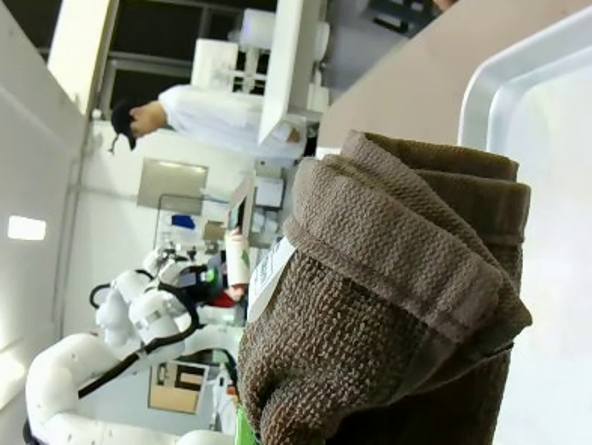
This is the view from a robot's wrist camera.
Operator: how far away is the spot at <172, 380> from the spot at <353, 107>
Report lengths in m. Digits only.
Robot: 2.770
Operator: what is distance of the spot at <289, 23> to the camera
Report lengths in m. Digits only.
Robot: 2.142
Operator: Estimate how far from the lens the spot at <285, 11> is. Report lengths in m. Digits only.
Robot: 2.257
